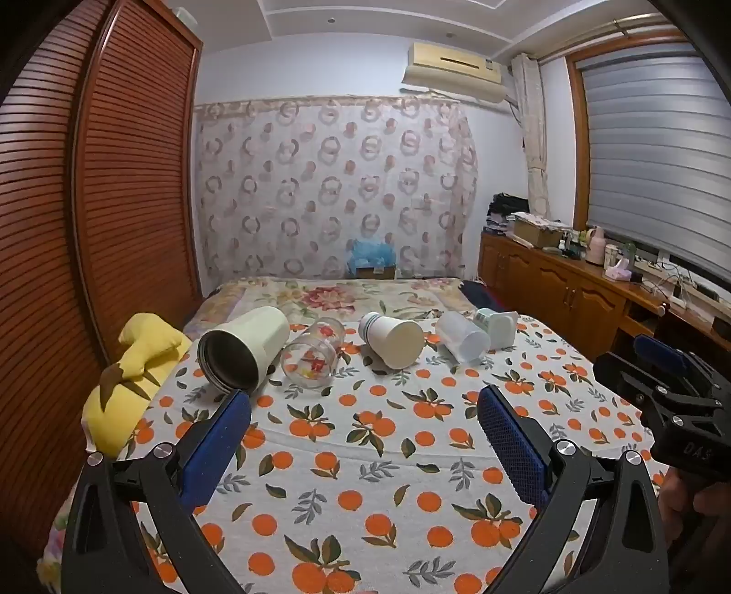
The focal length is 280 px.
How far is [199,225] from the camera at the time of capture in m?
1.99

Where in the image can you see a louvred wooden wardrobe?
[92, 229]

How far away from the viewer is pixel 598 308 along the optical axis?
1089 millimetres

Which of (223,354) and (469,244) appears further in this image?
(469,244)

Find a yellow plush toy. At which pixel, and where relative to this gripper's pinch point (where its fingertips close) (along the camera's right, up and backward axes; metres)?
(137,366), offset (-0.472, -0.080, -0.303)

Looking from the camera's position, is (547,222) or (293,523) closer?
(293,523)

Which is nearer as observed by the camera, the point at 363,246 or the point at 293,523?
the point at 293,523

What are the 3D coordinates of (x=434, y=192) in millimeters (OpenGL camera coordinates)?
(563, 972, -2109)

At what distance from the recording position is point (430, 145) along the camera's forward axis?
6.431 ft

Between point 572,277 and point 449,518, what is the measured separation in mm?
1610

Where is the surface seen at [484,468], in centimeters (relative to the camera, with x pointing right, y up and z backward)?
(11.6, -15.3, -22.4)

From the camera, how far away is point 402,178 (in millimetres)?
2069

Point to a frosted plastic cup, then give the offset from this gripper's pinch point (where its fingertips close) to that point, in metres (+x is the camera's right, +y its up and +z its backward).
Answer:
[462, 336], offset (0.136, -0.001, -0.247)

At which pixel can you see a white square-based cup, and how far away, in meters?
(498,327), 0.422 meters

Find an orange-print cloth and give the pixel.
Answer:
(366, 457)

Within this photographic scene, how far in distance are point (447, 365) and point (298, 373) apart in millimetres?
211

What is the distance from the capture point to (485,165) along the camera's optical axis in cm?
206.4

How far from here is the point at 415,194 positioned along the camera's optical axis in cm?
212.0

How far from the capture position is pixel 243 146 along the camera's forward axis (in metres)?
1.80

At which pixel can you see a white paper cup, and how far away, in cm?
(393, 338), 36.5 cm

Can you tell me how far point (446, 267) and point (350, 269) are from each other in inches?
32.96

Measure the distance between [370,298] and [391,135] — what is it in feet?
4.74

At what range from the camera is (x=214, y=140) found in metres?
1.73
